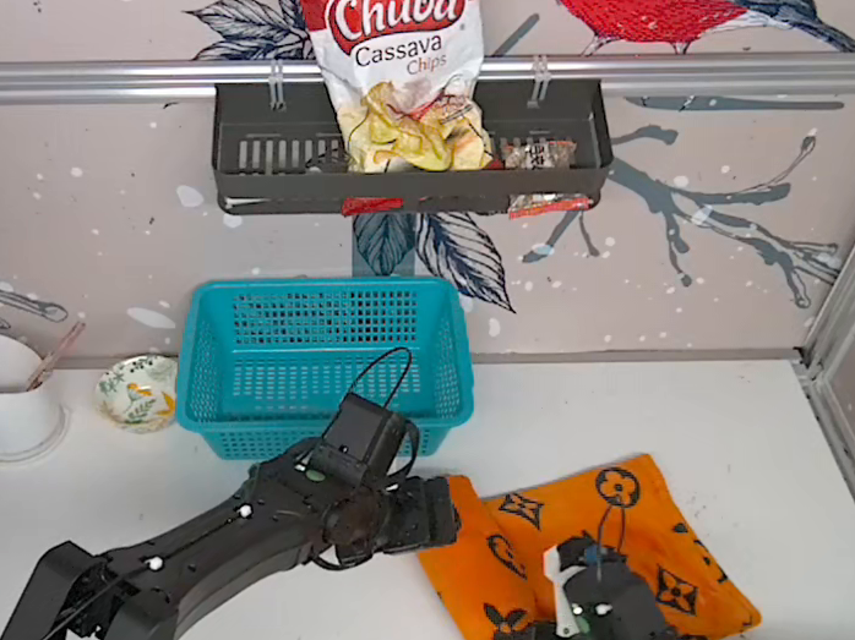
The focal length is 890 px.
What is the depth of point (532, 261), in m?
1.188
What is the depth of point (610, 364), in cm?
125.4
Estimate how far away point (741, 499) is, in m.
1.094
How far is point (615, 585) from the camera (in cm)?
70.7
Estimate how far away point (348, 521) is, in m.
0.723
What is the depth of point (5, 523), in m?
1.082
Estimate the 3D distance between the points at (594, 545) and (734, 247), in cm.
57.7
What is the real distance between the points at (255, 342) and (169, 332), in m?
0.121
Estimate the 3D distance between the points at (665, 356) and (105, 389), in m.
0.778
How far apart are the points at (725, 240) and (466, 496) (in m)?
0.508
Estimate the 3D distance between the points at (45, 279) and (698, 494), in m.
0.887
